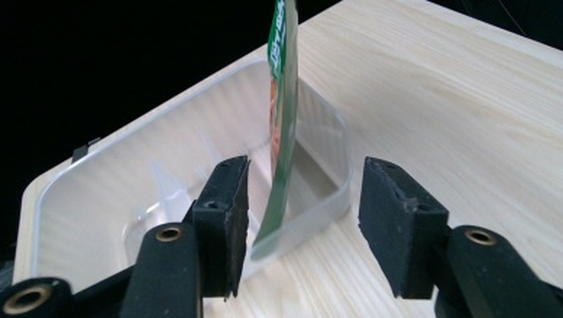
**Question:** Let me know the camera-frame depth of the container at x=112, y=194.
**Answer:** The distance from the camera to the container at x=112, y=194 is 30.4 centimeters.

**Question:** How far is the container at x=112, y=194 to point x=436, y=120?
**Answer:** The distance separating the container at x=112, y=194 and point x=436, y=120 is roughly 32.5 centimeters.

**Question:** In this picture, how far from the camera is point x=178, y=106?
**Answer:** From where the picture was taken, point x=178, y=106 is about 28.5 centimeters away.

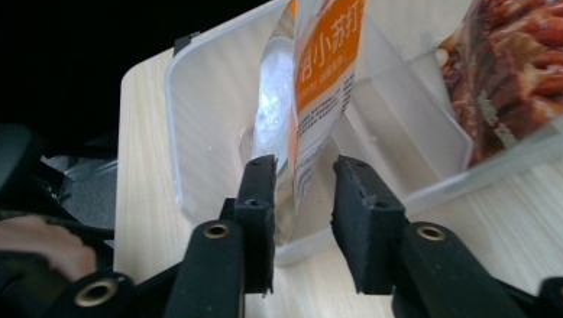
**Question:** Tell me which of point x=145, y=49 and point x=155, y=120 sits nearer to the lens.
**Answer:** When point x=145, y=49 and point x=155, y=120 are compared by distance to the camera, the closer is point x=155, y=120.

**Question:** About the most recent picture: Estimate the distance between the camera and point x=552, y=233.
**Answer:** The depth of point x=552, y=233 is 18.1 centimeters.

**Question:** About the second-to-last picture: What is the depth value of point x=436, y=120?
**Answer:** Looking through the camera, point x=436, y=120 is about 30.8 centimeters away.

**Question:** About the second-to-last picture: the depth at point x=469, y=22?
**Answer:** Measured from the camera, point x=469, y=22 is 38.1 centimeters away.

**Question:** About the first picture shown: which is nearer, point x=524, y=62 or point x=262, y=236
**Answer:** Checking point x=524, y=62 against point x=262, y=236, the one with less depth is point x=262, y=236.

